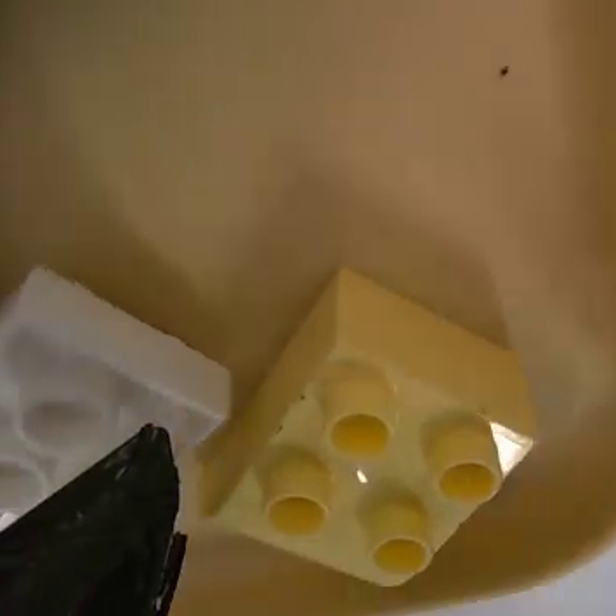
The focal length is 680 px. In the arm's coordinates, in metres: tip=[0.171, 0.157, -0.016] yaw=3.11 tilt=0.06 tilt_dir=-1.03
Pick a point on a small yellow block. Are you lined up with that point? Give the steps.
Small yellow block: pixel (408, 436)
Spot straight below the gripper: (398, 464)
Gap right in the image ≈ 0.002 m
Gap up in the image ≈ 0.005 m
Image right, in the arm's axes = (cos(yaw), sin(yaw)) = (cos(3.11), sin(3.11)) = (-1.000, 0.032)
Image up, in the arm's axes = (-sin(yaw), cos(yaw)) = (-0.032, -1.000)
Move = gap right × image right + gap up × image up = 0.002 × (-1.000, 0.032) + 0.005 × (-0.032, -1.000) = (-0.002, -0.005) m
Goal = tip + move = (0.171, 0.157) + (-0.002, -0.005) = (0.169, 0.152) m
Length of the move = √((-0.002)² + (-0.005)²) = 0.005 m
Lined up (within 0.02 m)? 0.005 < 0.02, so yes
